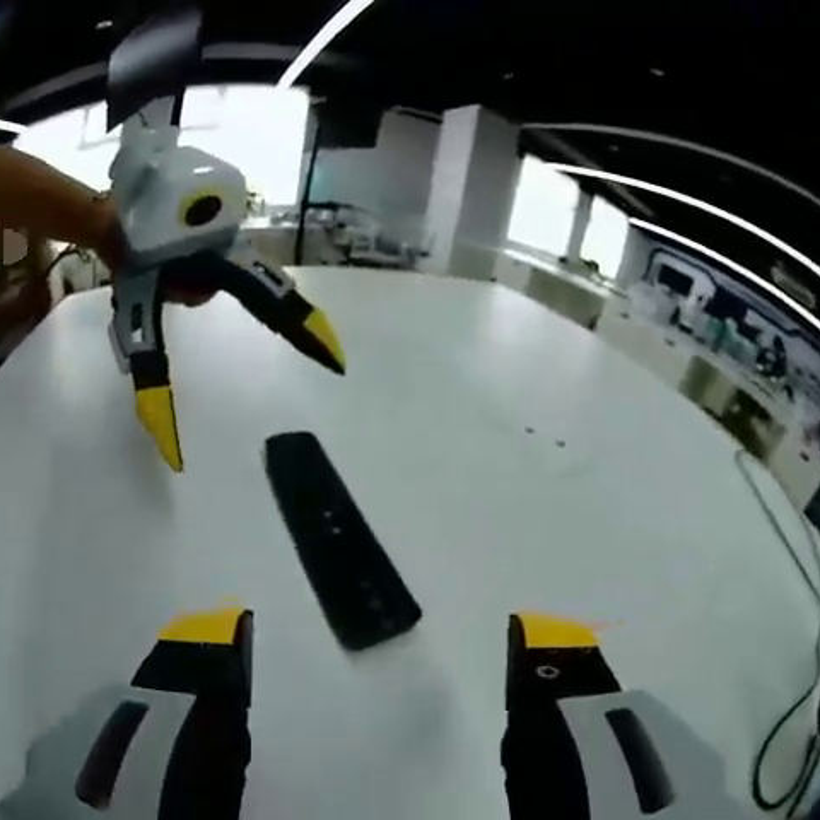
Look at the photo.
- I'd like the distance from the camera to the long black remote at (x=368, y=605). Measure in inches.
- Somewhere near 6.0 inches.
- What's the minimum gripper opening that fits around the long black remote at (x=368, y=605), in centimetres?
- 4.0 centimetres
